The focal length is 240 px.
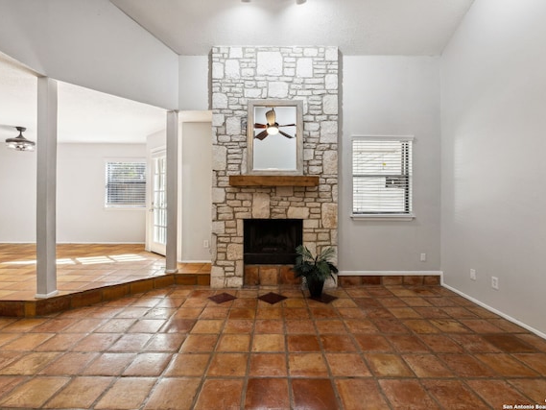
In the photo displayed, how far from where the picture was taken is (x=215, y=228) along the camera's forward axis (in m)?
3.45

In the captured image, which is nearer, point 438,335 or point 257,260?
point 438,335

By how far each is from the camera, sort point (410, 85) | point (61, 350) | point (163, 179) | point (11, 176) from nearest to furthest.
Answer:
point (61, 350)
point (410, 85)
point (163, 179)
point (11, 176)

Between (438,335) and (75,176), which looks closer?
(438,335)

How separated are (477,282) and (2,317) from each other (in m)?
5.27

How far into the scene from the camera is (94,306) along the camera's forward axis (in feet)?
9.22

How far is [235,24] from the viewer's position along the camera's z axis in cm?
318

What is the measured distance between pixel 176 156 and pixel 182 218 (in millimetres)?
1103

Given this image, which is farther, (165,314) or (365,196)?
(365,196)

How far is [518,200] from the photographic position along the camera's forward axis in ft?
7.64

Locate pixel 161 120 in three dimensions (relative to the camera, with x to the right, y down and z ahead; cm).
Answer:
(-188, -143, 413)

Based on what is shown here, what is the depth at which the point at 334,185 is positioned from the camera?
11.2 ft

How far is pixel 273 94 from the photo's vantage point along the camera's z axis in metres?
3.40

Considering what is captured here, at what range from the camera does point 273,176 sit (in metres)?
3.23

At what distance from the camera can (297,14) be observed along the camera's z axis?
306cm

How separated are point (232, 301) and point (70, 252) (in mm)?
4001

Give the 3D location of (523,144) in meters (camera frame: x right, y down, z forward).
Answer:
(2.43, -0.59, 2.29)

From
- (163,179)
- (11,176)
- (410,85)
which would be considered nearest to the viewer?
(410,85)

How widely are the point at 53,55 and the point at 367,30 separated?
3.69 metres

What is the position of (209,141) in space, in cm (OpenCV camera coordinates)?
(-107, -108, 414)

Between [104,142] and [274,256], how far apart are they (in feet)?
16.5

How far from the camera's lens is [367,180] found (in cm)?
355

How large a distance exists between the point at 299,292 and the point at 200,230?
196cm
